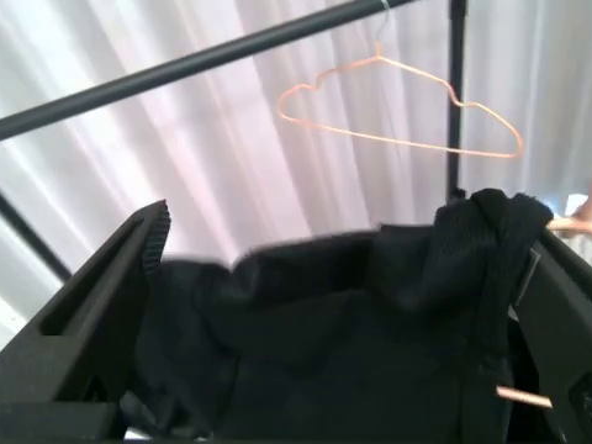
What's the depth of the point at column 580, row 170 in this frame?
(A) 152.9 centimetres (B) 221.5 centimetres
(A) 152.9 centimetres
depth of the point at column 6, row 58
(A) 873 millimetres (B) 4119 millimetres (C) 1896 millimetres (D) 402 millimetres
(A) 873 millimetres
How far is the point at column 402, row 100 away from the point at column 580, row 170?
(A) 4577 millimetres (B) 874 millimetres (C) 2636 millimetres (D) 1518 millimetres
(B) 874 millimetres
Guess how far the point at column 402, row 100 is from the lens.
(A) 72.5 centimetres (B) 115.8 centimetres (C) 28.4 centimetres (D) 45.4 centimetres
(B) 115.8 centimetres
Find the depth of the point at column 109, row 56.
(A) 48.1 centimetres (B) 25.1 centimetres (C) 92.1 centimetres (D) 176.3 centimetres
(C) 92.1 centimetres
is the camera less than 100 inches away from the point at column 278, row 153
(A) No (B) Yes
(B) Yes
